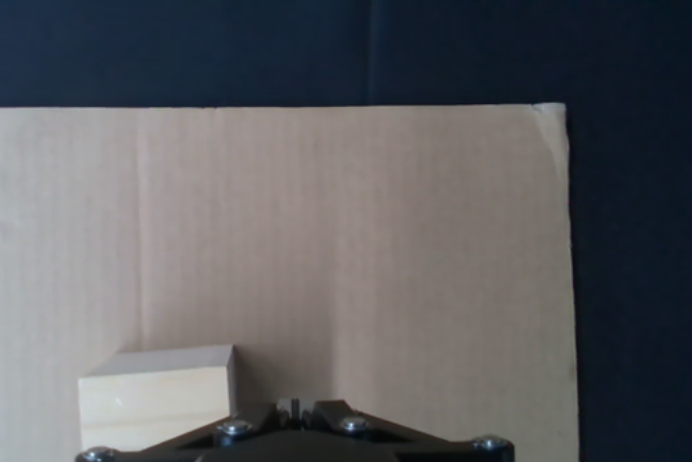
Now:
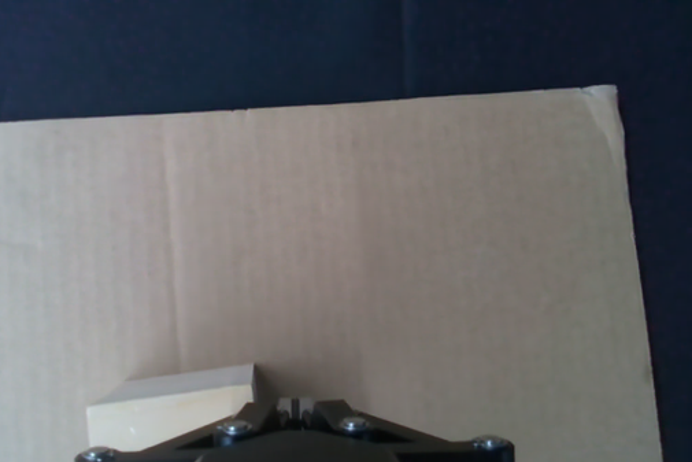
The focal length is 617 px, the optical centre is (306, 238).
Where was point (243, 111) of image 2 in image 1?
[213, 109]
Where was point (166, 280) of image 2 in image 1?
[134, 263]
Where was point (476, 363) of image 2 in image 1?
[415, 355]
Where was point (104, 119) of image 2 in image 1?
[83, 110]
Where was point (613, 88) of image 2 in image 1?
[562, 106]
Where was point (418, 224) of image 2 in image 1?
[371, 224]
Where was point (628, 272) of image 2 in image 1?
[561, 278]
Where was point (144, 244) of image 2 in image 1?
[115, 229]
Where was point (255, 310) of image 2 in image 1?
[215, 295]
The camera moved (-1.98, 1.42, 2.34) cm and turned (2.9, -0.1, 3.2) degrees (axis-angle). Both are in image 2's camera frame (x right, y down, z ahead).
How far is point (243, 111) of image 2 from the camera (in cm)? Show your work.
In image 1: (213, 109)
Lens distortion: small
Without the rotation = (213, 109) rotated by (-2.9, 0.1, -3.2) degrees = (209, 147)
Parallax in y = 147 - 111 = 36 px
Pixels from centre = 147 - 238 = -91 px
Depth = (focal length * move down - pixels from centre * move ahead) / parallax = (617 * 1.42 - (-91) * 2.34) / 36 = (876.14 - (-212.94)) / 36 = 1089.08 / 36 = 30.3 cm
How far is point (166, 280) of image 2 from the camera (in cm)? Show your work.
In image 1: (134, 263)
Lens distortion: small
Without the rotation = (134, 263) rotated by (-2.9, 0.1, -3.2) degrees = (137, 304)
Parallax in x = 137 - 166 = -29 px
Pixels from centre = 137 - 306 = -169 px
Depth = (focal length * move right - pixels from centre * move ahead) / parallax = (617 * (-1.98) - (-169) * 2.34) / (-29) = (-1221.66 - (-395.46)) / (-29) = -826.2 / (-29) = 28.5 cm
